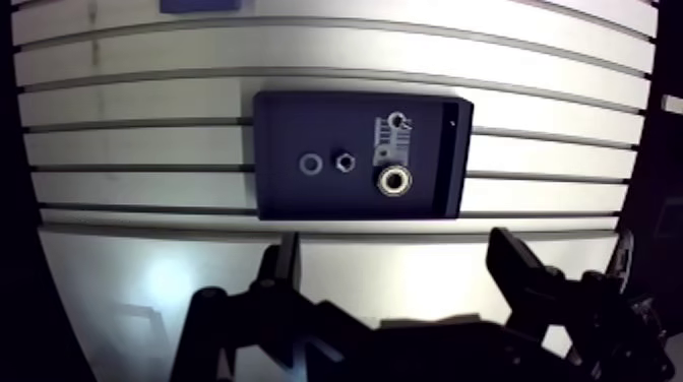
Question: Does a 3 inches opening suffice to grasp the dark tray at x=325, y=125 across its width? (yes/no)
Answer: No

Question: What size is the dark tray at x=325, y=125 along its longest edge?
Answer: 8.1 inches

